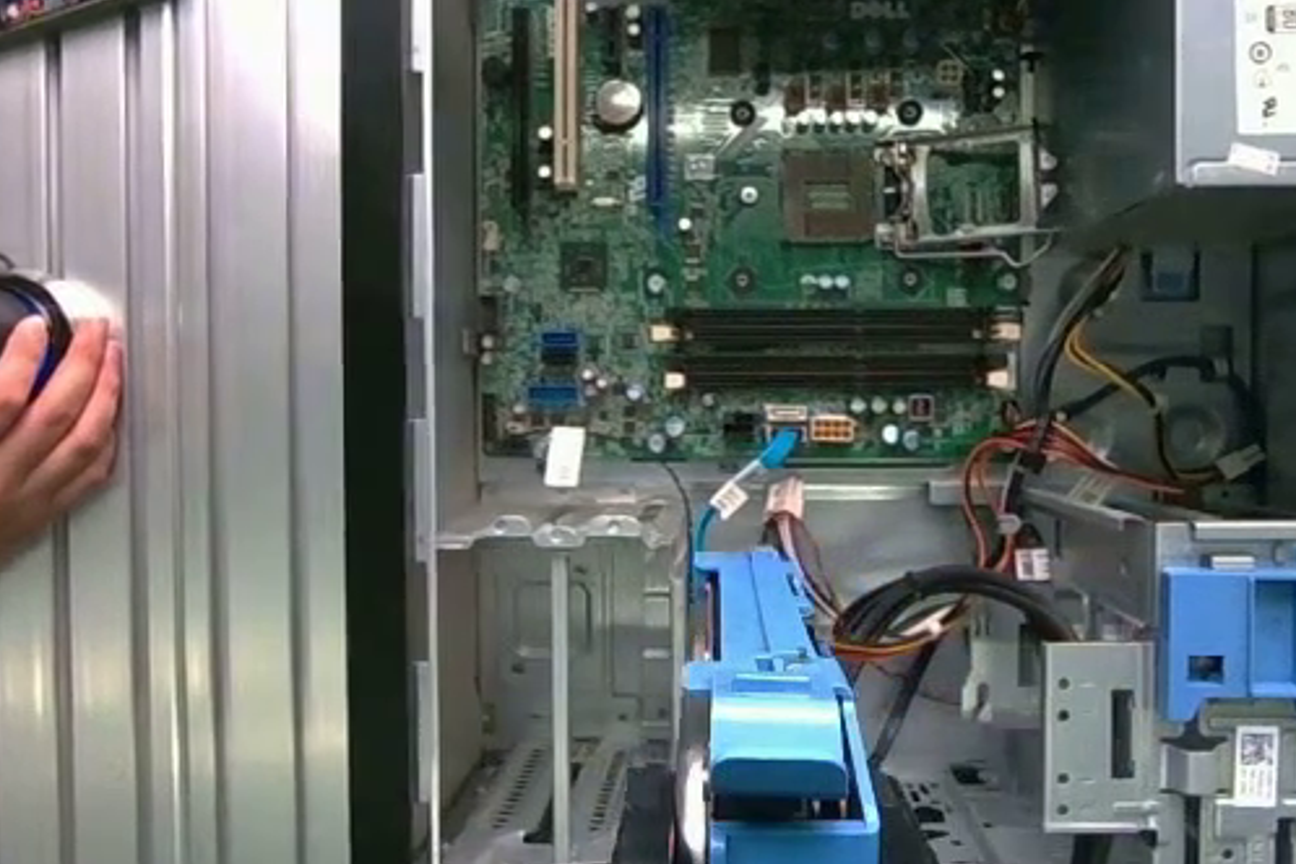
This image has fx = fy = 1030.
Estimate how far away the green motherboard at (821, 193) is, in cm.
45.8
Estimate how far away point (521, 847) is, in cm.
36.1
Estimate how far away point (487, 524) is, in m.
0.33
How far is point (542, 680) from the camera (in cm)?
48.3
